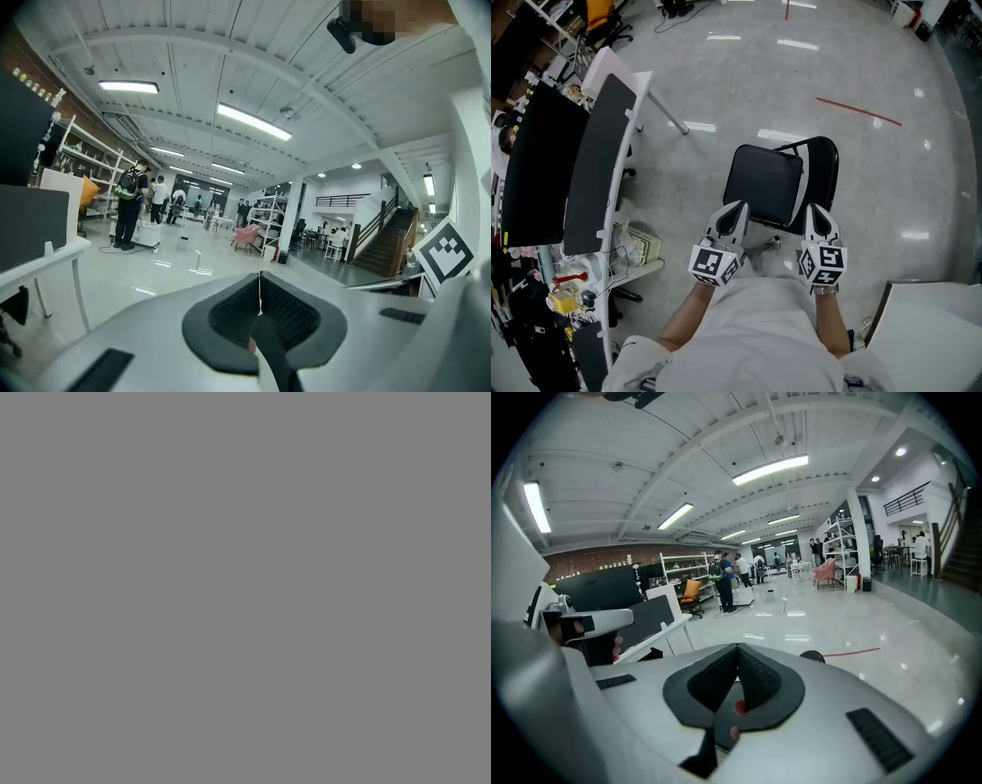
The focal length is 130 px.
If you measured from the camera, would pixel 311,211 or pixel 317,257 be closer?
pixel 317,257
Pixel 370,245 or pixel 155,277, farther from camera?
pixel 370,245
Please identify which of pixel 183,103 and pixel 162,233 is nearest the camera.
pixel 183,103
